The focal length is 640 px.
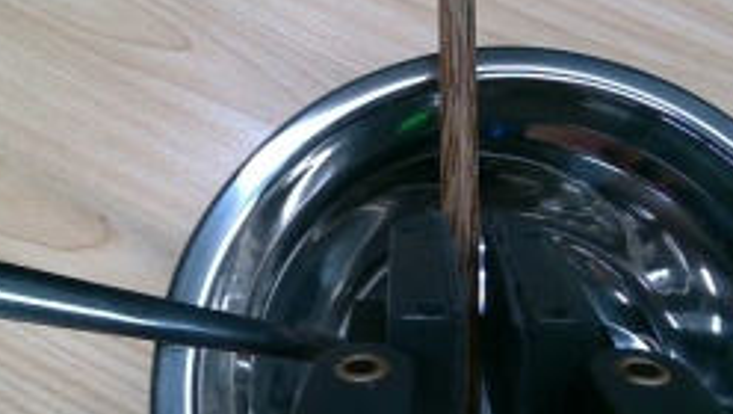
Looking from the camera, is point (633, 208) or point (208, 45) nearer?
point (633, 208)

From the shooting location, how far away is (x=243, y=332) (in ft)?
0.394

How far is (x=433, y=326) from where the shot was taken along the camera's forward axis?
77 millimetres

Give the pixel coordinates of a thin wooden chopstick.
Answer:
[459,45]

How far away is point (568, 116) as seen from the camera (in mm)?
142

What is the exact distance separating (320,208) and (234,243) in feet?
0.075

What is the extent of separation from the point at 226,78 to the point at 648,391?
0.547 feet

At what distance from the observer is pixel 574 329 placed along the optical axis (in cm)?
7.4

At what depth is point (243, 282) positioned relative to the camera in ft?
0.419

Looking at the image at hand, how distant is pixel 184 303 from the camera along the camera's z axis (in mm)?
119

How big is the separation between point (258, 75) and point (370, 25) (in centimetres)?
4.0

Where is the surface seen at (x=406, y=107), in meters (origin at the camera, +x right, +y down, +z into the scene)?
(0.009, -0.021, 0.140)

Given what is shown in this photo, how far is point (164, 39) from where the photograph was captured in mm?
210

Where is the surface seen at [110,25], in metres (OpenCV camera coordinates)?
(-0.080, -0.057, 0.213)

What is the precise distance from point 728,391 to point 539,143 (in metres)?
0.069

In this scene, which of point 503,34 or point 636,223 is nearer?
point 636,223

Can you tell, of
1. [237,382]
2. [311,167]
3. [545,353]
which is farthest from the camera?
[311,167]

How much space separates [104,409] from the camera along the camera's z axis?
16.3 cm
